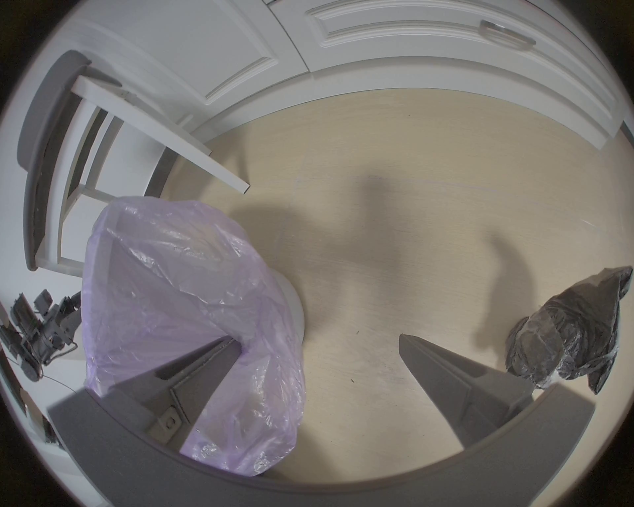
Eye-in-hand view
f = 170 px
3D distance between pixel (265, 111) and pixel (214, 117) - 204 mm
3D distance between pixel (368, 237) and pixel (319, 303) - 121 mm
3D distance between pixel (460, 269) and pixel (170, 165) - 1325 mm
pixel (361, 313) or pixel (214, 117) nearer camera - Pixel (361, 313)
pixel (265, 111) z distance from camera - 416 mm
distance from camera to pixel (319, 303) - 251 mm
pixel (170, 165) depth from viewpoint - 757 mm
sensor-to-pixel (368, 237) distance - 241 mm
